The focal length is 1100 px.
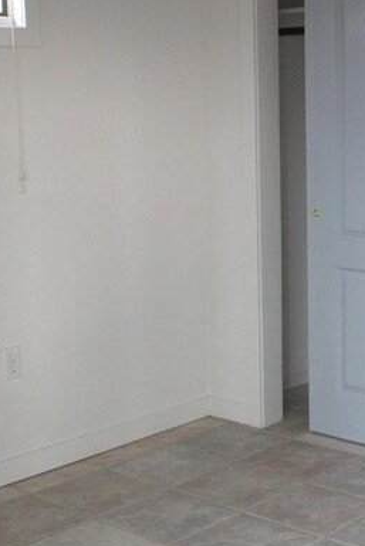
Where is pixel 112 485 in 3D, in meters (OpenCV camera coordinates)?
(-0.26, 0.79, 4.09)

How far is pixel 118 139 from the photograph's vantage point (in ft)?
14.3

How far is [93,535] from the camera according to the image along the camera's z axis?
143 inches

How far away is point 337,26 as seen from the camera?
421cm

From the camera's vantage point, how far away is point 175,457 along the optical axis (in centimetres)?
436

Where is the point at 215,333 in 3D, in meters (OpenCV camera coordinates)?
(0.14, 0.27, 4.81)

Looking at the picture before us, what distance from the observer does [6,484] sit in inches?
162

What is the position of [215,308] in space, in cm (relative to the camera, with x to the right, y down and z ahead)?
(14, 16, 479)

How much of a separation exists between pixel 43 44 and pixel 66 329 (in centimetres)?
106

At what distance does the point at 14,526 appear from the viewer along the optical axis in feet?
12.2

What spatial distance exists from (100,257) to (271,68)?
41.4 inches

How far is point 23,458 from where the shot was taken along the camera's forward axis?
4.17 metres

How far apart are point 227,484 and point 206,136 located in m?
1.51

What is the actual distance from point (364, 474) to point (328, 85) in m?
1.50

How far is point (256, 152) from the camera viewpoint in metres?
4.50

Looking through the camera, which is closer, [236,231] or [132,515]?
[132,515]

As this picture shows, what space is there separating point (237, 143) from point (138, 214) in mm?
518

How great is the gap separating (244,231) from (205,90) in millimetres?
626

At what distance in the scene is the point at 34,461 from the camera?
4212 millimetres

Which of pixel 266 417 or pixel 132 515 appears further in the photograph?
pixel 266 417
